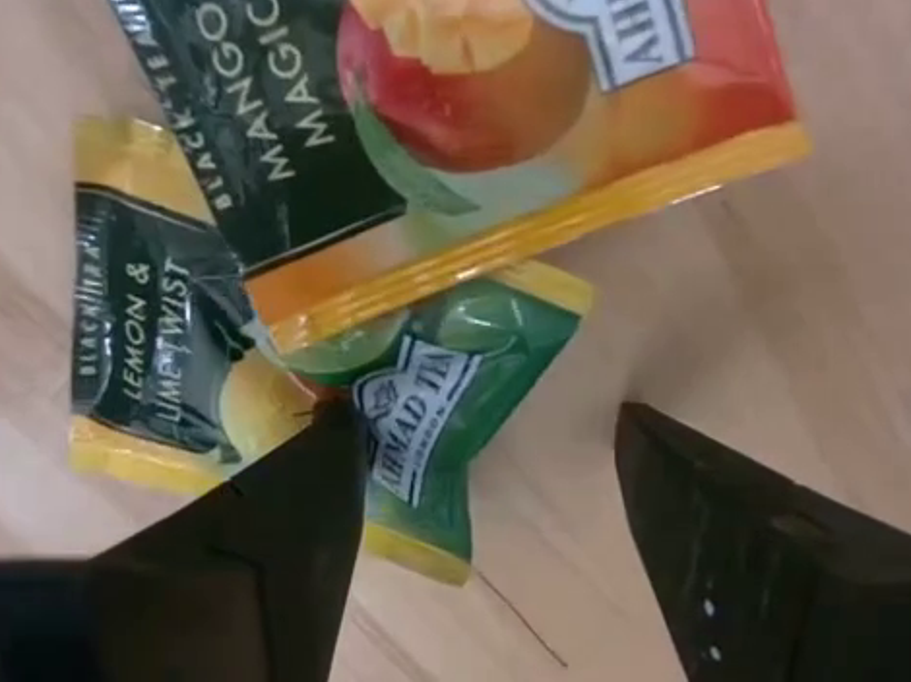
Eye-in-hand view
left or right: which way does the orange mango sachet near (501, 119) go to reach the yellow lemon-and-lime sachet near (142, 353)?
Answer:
Left.
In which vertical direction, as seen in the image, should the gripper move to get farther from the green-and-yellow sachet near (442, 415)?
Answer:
Down.
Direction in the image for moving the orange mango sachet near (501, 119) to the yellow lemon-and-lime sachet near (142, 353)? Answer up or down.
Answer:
Down.
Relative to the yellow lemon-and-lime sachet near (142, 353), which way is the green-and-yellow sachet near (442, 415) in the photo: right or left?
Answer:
Right.
